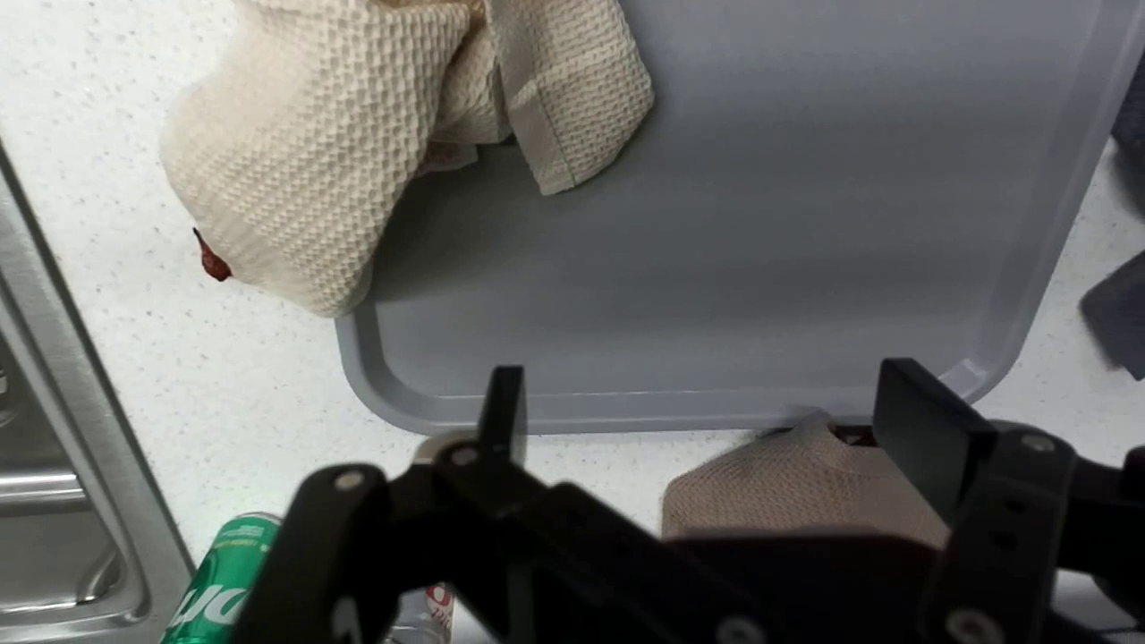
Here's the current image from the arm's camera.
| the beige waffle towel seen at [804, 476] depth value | 38.8 cm |
